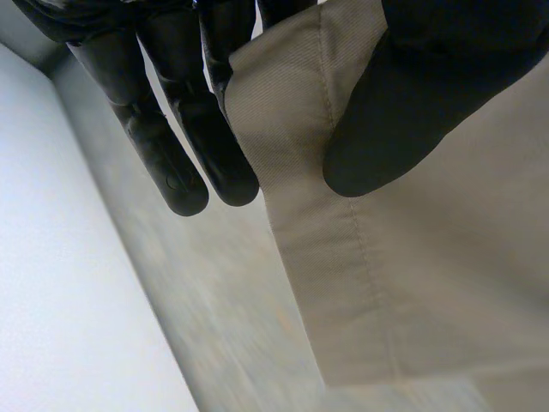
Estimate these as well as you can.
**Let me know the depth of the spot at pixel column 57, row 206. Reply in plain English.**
67.1 centimetres or so.

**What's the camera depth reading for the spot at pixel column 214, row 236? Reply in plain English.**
Around 71.9 centimetres.

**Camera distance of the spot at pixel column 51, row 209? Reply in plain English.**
It's about 64.5 centimetres away.

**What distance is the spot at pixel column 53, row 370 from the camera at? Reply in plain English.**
42.7 centimetres from the camera.

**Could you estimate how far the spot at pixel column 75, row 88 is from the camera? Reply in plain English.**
112.4 centimetres or so.

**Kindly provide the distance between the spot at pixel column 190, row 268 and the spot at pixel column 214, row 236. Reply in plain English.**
About 8.5 centimetres.

